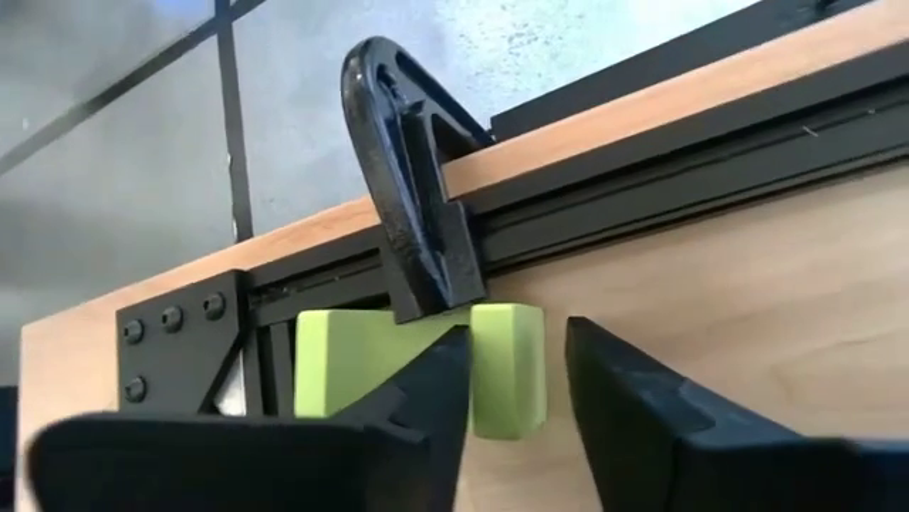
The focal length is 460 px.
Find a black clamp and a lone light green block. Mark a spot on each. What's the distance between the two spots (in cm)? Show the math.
Black clamp: pixel (405, 187), depth ≈ 11.2 cm
Lone light green block: pixel (490, 369), depth ≈ 10.1 cm
Difference across the image ≈ 4.6 cm
Depth difference = 11.2 - 10.1 = 1.1 cm
Total distance = √(difference across the image² + depth difference²) = √(4.6² + 1.1²) = 4.7 cm
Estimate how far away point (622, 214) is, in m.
0.115
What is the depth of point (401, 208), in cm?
11.0
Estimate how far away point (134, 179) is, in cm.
170.4
